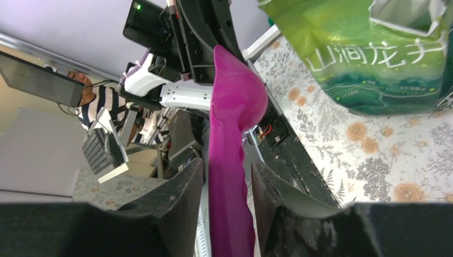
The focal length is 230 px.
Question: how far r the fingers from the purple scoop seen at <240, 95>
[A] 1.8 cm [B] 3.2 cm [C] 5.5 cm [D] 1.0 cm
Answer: [C] 5.5 cm

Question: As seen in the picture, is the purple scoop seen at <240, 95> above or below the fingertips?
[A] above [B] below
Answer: [A] above

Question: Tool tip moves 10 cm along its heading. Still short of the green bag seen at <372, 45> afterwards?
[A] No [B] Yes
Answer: [B] Yes

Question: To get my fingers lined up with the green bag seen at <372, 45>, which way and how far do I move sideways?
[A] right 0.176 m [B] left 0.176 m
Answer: [A] right 0.176 m

